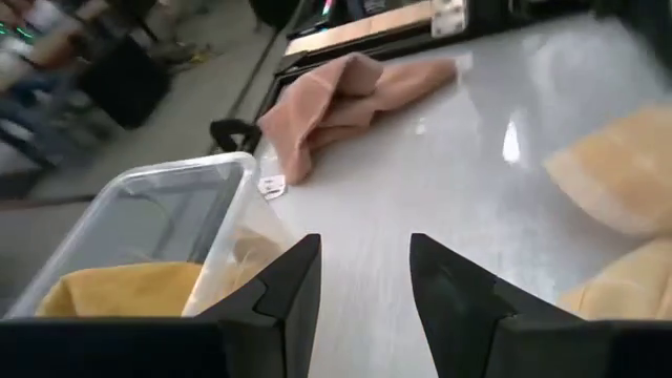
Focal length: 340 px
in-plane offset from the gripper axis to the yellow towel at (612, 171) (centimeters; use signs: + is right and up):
+21.1, -2.2
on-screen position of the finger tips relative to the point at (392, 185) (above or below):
below
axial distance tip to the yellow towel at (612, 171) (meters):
0.166
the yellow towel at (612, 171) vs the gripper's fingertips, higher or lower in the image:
higher
